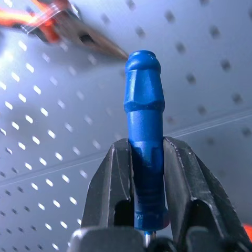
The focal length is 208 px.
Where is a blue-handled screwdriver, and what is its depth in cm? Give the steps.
Position in the image: (144, 105)
Edge pixels: (143, 50), (146, 231)
Span in the image = √((146 − 143)² + (231 − 50)²) = 181 px
True span ≈ 8.5 cm
Distance from the camera = focal length × true span ÷ span in the image = 208 × 8.5 ÷ 181 = 9.8 cm
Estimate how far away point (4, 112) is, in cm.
22.1
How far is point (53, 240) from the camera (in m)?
0.23
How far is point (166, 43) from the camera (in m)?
0.16
